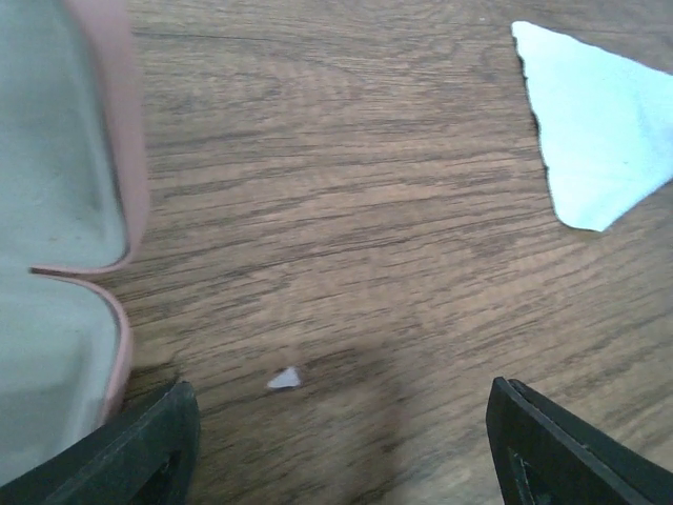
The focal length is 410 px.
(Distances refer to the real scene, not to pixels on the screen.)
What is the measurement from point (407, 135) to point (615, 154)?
0.373 feet

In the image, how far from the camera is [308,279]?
0.124m

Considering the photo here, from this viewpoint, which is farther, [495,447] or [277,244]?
[277,244]

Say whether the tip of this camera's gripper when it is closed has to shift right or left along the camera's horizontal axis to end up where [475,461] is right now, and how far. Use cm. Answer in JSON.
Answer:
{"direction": "right", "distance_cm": 3.7}

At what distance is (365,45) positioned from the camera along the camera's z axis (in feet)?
0.598

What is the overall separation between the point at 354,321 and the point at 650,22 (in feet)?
1.062

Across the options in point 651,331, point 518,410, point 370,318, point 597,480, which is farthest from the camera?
point 651,331

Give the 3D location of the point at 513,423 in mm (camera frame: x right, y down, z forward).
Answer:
(37, 36, 88)

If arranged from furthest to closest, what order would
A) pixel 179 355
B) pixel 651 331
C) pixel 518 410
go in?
pixel 651 331 > pixel 179 355 > pixel 518 410

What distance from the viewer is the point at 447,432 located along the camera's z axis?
116 millimetres

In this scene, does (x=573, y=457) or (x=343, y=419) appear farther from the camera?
(x=343, y=419)

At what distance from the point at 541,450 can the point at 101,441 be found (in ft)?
0.253

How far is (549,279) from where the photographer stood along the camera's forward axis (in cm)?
15.3

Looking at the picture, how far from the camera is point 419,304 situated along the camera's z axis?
132 millimetres

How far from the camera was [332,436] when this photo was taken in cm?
10.7

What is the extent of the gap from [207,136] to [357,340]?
0.082m

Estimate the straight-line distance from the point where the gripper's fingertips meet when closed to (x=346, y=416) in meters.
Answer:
0.017

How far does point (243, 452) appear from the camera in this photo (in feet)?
0.326

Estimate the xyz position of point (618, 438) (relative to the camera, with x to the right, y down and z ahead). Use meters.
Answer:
(0.090, 0.059, 0.132)

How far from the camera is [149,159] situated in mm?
126

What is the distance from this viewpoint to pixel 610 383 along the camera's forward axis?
14.0cm

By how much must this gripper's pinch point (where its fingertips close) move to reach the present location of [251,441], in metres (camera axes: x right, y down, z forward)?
(-0.022, 0.011, 0.006)

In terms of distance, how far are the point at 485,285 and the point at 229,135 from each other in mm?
102

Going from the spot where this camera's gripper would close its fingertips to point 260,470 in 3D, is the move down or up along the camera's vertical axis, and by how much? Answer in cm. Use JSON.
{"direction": "down", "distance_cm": 1.7}

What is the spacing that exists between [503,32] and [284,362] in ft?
0.703

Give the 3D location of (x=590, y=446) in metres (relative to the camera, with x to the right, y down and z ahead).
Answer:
(0.039, 0.030, 0.063)
